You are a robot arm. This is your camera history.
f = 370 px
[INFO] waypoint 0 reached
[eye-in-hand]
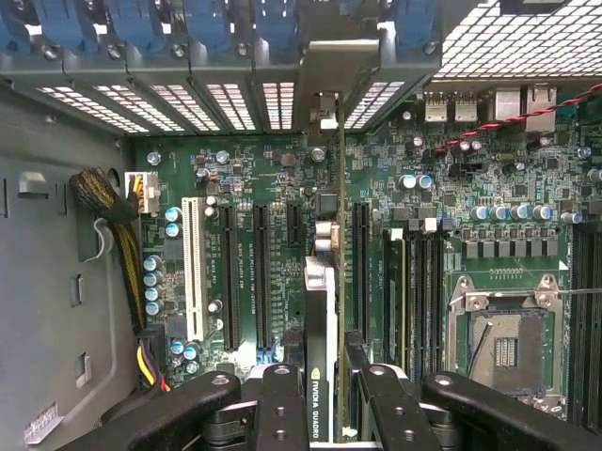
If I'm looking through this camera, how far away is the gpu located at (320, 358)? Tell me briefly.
Roughly 13 centimetres.
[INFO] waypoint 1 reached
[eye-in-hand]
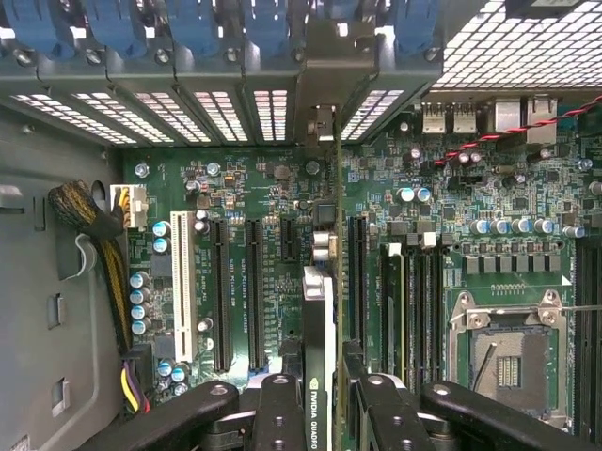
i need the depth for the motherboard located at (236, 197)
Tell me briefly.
Close to 22 centimetres.
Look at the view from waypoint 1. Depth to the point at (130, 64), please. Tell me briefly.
Approximately 11 centimetres.
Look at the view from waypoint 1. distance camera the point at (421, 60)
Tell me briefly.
11 centimetres.
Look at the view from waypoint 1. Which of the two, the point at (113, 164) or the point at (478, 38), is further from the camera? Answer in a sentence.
I think the point at (113, 164).
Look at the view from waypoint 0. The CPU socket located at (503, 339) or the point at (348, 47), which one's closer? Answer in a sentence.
I'd say the point at (348, 47).
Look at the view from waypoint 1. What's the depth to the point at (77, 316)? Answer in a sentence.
It's about 18 centimetres away.
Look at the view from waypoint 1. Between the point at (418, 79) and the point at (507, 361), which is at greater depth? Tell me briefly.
The point at (507, 361).
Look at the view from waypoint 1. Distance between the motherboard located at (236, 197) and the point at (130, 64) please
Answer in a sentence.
My estimate is 12 centimetres.
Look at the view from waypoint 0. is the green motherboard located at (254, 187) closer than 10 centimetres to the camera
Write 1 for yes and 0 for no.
0
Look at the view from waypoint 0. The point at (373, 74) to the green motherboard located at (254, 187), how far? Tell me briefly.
Roughly 12 centimetres.
